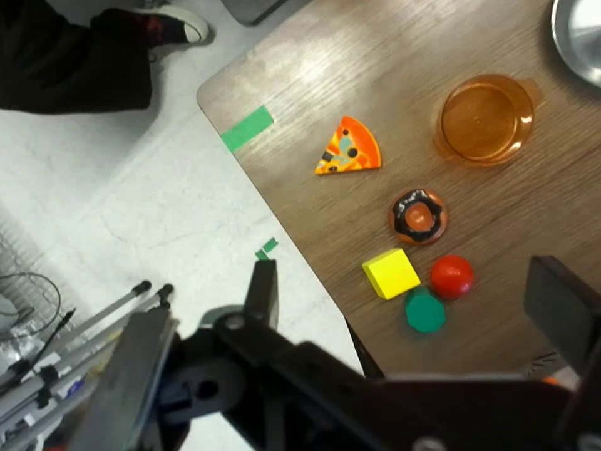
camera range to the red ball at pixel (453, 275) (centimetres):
45
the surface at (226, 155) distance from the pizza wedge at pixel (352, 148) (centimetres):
80
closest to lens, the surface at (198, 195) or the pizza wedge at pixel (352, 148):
pizza wedge at pixel (352, 148)
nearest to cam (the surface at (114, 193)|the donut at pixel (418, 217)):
donut at pixel (418, 217)
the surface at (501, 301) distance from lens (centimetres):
48
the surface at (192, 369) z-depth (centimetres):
11
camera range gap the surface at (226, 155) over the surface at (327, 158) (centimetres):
75
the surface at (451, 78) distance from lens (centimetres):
46
